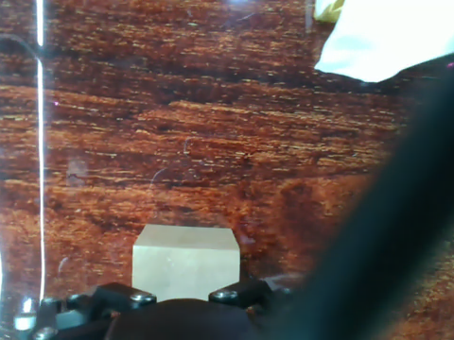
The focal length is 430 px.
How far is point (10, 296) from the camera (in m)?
0.286
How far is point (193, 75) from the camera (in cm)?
27.9
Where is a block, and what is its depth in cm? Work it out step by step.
Position in the image: (185, 256)
Opposite edges: (132, 263), (239, 263)
Size in pixels = 239 - 132 = 107 px
Physical size: about 5.6 cm
Depth = focal length * physical size / size in pixels = 430 * 5.6 / 107 = 22.5 cm
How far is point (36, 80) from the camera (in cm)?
27.8
